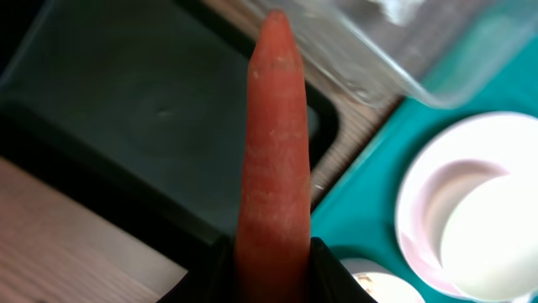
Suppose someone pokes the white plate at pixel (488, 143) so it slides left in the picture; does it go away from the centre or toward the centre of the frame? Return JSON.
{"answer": "toward the centre"}
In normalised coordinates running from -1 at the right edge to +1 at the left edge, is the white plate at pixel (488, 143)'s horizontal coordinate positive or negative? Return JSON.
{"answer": "negative"}
